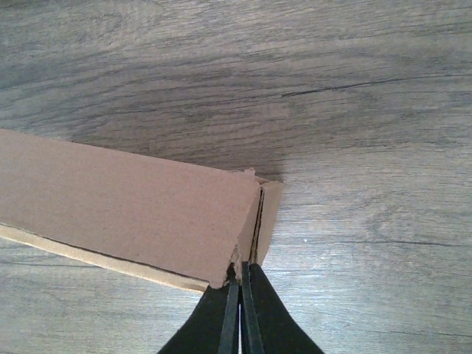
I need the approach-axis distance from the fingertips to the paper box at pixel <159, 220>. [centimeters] 0.7
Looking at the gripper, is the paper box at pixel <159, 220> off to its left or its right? left
